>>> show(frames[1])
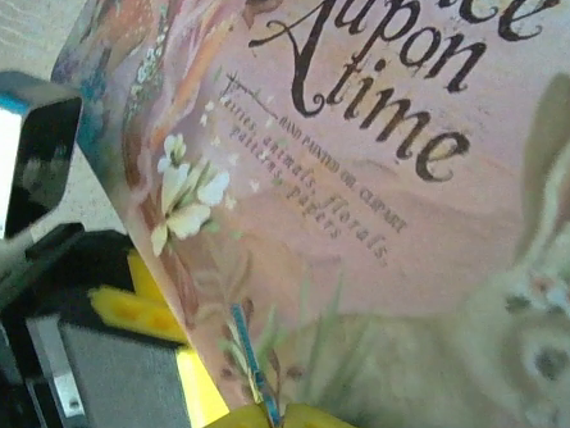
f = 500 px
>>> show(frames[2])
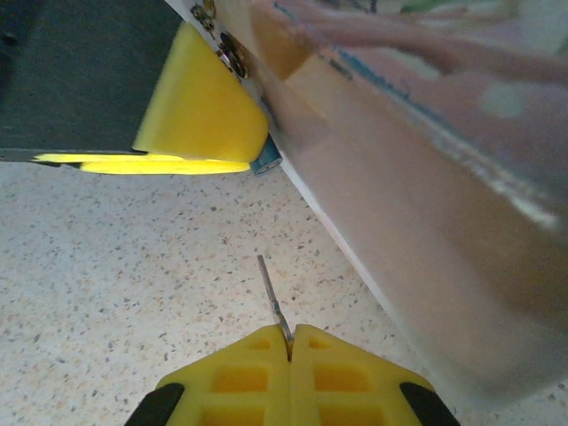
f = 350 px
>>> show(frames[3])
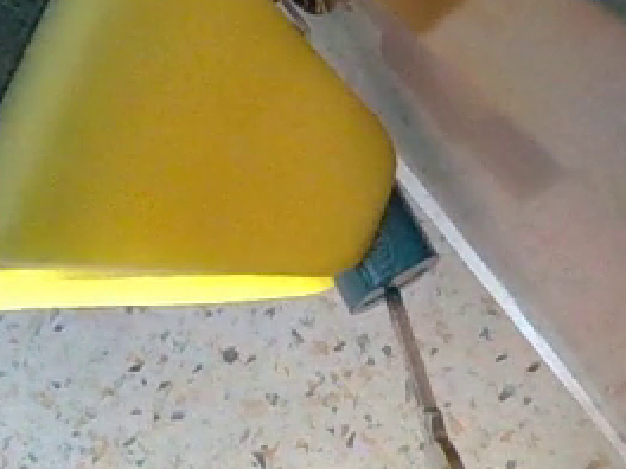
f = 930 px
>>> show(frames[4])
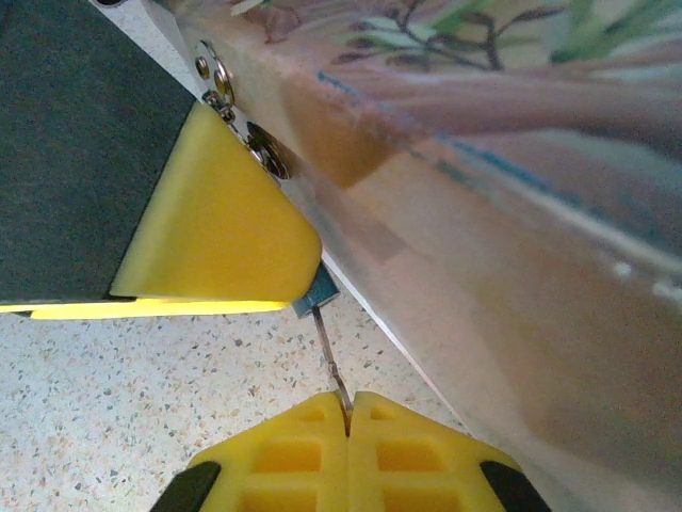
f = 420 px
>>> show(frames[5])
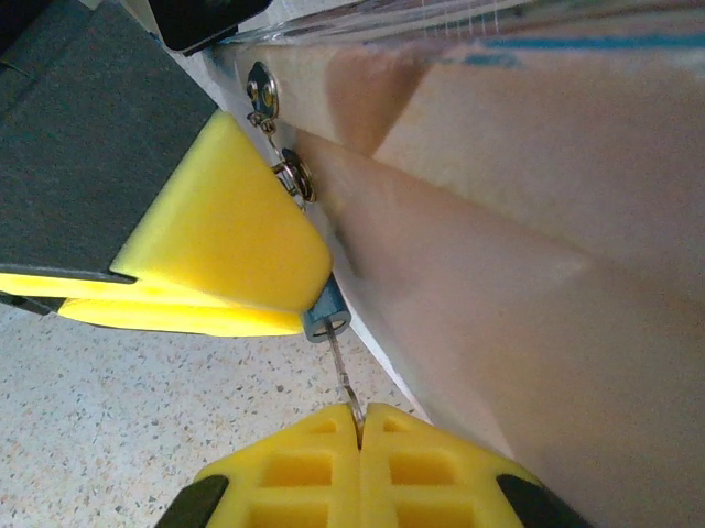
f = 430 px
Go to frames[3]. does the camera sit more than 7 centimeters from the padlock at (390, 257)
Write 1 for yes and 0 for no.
1
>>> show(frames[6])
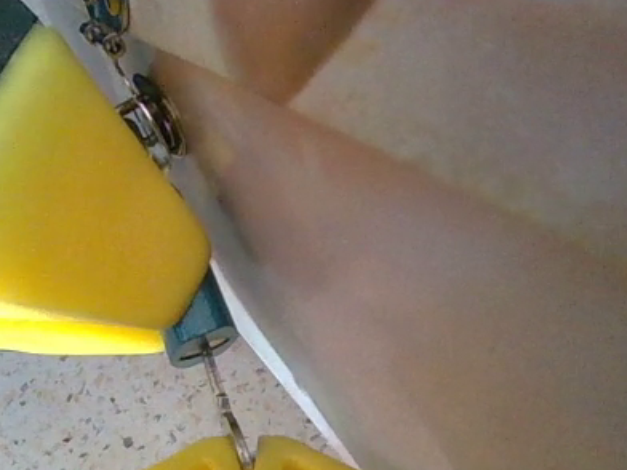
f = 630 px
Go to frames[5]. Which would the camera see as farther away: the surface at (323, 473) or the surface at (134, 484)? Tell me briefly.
Farther: the surface at (134, 484)
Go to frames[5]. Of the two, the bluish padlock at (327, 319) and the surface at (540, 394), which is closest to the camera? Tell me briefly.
Should be the surface at (540, 394).
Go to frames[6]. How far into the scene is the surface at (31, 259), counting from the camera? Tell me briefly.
Approximately 7.0 centimeters.
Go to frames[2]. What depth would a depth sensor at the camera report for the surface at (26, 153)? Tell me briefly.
Maybe 8.7 centimeters.
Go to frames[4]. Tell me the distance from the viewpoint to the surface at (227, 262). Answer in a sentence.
It's about 7.6 centimeters away.
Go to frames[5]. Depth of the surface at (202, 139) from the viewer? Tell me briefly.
Approximately 8.0 centimeters.
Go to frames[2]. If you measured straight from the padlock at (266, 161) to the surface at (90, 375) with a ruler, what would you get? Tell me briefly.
Looks like 16.8 centimeters.
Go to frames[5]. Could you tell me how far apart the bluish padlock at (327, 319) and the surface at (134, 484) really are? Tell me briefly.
About 17.5 centimeters apart.
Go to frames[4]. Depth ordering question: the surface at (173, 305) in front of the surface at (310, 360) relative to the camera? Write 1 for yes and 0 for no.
1
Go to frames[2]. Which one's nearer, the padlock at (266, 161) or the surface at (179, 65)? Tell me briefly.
The surface at (179, 65), I think.
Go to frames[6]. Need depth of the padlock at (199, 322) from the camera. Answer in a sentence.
I'd say 8.8 centimeters.
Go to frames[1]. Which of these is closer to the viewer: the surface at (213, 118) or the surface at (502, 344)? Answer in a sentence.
It looks like the surface at (502, 344) is nearer.
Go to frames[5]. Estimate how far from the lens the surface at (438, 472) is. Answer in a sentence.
It's about 7.3 centimeters away.
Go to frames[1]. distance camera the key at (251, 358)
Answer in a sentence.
It's roughly 11.4 centimeters from the lens.
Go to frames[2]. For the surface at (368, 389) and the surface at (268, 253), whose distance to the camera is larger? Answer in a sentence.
That's the surface at (268, 253).
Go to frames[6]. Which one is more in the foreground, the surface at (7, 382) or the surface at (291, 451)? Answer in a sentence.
The surface at (291, 451) is in front.
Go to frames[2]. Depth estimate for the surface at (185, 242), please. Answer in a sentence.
That's 21.0 centimeters.
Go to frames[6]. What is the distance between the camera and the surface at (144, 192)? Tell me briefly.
About 8.1 centimeters.
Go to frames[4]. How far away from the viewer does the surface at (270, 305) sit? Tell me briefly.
Close to 10.5 centimeters.
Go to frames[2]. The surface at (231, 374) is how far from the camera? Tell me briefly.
Close to 7.3 centimeters.
